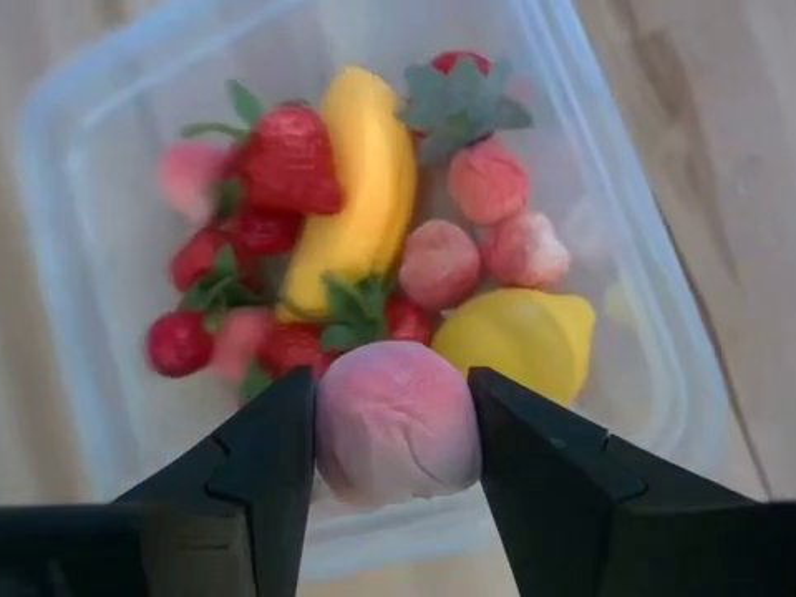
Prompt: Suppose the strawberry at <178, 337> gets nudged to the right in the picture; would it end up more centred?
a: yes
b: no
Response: a

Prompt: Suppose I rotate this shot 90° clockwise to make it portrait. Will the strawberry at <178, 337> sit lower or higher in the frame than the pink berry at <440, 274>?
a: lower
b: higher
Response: b

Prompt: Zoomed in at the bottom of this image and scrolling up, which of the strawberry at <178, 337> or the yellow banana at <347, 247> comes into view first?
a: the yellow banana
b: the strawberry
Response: b

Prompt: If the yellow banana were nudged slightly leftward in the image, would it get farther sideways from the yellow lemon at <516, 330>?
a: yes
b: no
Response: a

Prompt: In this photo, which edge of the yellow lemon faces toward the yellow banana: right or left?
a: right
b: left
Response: b

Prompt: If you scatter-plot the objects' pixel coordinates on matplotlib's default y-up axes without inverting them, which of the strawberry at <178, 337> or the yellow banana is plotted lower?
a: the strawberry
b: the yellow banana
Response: b

